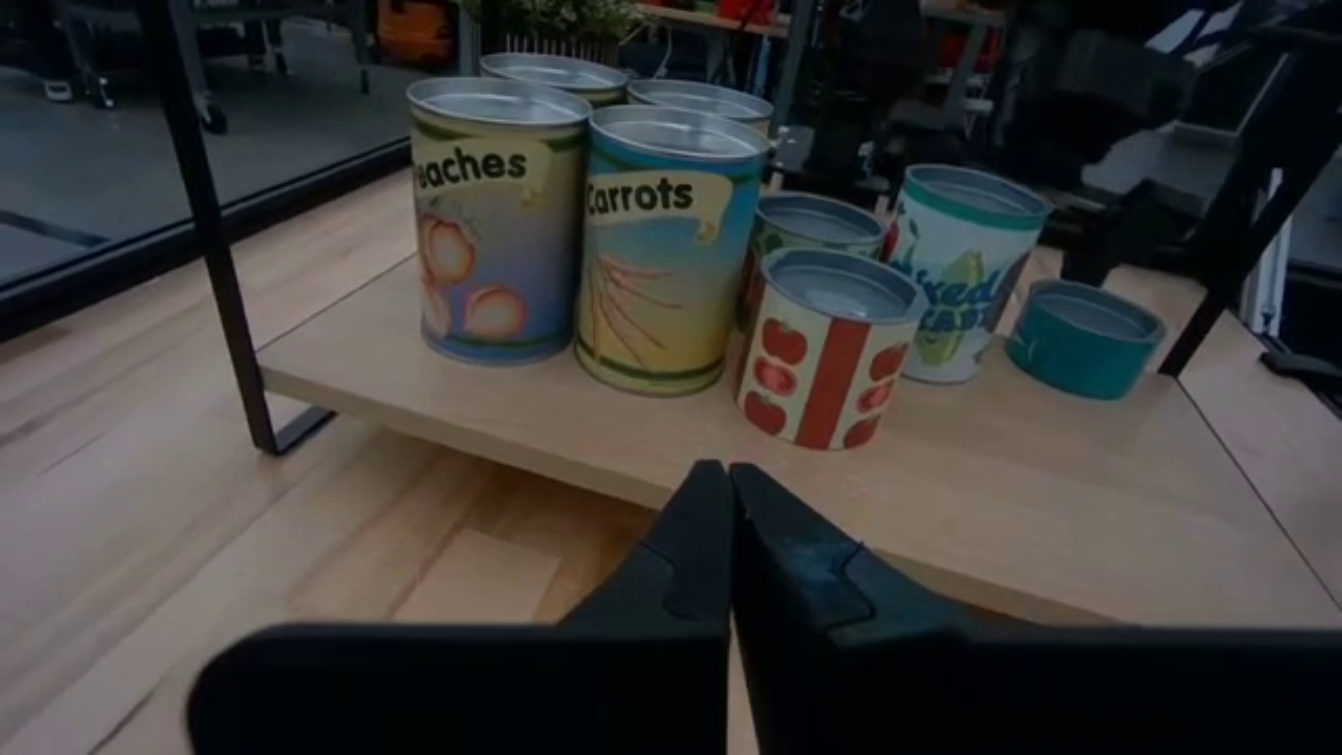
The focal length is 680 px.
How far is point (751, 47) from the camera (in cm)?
323.2
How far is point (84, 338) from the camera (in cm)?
32.9
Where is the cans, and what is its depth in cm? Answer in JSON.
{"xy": [653, 252], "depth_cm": 24.6}
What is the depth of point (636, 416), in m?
0.273
